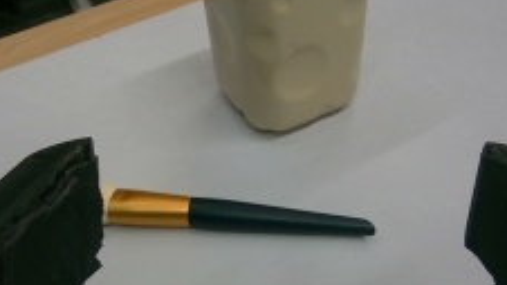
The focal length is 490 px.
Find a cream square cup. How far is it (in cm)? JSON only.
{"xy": [261, 5], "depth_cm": 25.0}
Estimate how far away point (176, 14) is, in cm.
44.9
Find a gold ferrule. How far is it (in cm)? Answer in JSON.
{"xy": [149, 209], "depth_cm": 26.9}
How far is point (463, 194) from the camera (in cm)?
27.2
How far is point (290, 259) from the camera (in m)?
0.253
